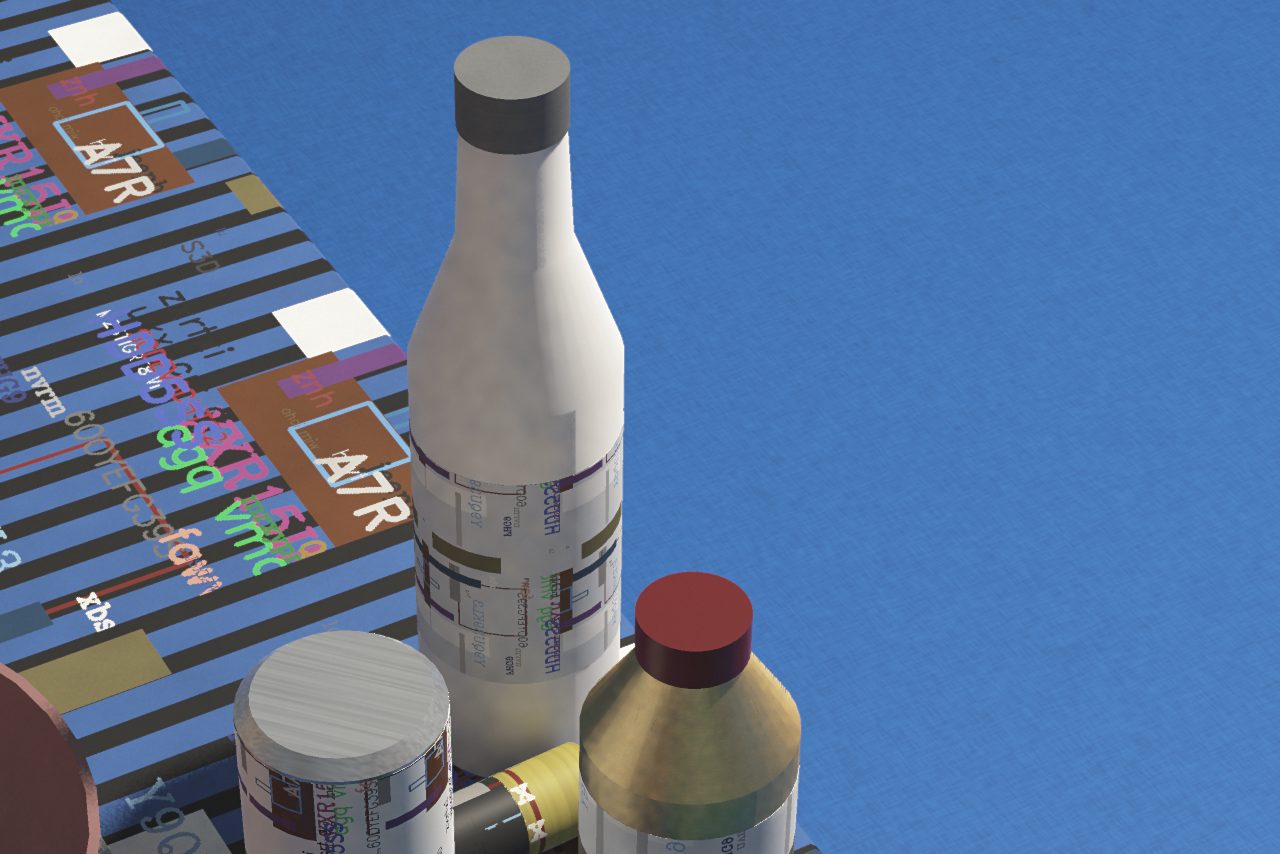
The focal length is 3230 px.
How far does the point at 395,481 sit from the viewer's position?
3.477 feet

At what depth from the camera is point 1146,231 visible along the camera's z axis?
96.48 inches

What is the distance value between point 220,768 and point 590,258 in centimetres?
147.7

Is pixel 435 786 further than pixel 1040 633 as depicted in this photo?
No

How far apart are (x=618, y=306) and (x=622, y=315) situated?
0.44 inches

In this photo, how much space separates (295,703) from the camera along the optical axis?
78.8 centimetres

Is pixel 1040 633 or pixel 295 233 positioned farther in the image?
pixel 1040 633

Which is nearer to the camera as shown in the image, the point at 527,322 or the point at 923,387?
the point at 527,322

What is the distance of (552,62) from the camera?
83.3 centimetres

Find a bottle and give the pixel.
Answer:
[689, 733]

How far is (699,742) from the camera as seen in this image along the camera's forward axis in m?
0.820

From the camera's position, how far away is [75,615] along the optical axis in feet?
3.305

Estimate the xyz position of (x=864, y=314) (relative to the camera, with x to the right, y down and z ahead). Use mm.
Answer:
(165, -82, 2365)

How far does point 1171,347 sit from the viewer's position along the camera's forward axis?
2.340m

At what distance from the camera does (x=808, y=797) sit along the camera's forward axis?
1.985 metres

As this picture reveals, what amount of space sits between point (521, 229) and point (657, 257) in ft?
5.160

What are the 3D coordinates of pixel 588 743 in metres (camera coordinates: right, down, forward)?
(-0.013, 0.082, 0.836)
